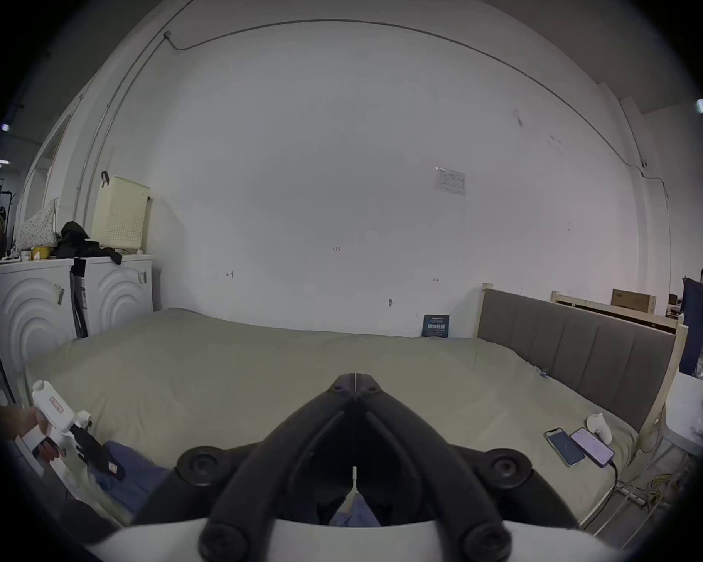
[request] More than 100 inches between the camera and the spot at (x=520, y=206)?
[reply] Nope.
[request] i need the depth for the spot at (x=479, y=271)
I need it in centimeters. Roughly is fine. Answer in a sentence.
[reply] The range from the camera to the spot at (x=479, y=271) is 126 centimeters.
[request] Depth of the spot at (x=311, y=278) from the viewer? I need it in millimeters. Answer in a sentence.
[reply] The spot at (x=311, y=278) appears at a camera distance of 1222 millimeters.
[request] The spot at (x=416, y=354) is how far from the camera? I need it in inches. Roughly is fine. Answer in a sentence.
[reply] The distance from the camera to the spot at (x=416, y=354) is 36 inches.
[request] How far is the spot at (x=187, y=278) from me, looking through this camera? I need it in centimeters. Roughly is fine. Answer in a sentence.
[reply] The spot at (x=187, y=278) is at a depth of 120 centimeters.
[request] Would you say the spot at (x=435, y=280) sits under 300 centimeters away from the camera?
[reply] Yep.
